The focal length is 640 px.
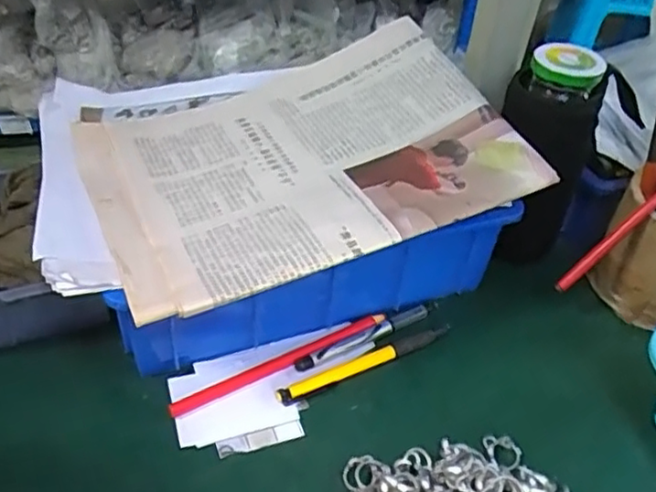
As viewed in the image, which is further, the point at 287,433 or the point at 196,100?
the point at 196,100

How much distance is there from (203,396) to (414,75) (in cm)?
27.6

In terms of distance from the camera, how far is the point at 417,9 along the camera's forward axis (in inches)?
74.95

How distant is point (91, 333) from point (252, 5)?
1.664 meters

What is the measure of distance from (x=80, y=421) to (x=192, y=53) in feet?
6.480

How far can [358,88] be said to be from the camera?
492mm

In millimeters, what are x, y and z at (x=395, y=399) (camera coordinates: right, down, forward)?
(45, 102, 426)

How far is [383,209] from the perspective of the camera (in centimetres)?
41.2

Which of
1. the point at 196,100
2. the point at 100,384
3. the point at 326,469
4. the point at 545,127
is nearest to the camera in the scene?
the point at 326,469

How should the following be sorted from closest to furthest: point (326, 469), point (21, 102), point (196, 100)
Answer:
point (326, 469) → point (196, 100) → point (21, 102)

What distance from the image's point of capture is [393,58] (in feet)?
1.609

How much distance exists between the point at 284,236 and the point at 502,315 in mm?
203

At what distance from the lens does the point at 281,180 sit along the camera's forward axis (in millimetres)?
430

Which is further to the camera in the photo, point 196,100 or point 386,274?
point 196,100

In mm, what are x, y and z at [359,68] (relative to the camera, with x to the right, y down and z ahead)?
(24, -137, 495)

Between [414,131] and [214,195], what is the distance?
0.148 m

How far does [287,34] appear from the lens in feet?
6.407

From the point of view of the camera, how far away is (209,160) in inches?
17.98

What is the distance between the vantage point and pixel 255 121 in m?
0.484

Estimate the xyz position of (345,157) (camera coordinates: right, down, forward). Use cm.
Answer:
(1.2, -6.1, 44.2)

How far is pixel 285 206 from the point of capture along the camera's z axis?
0.409 meters

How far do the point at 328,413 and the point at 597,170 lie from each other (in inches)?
11.13

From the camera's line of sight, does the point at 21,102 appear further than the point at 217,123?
Yes
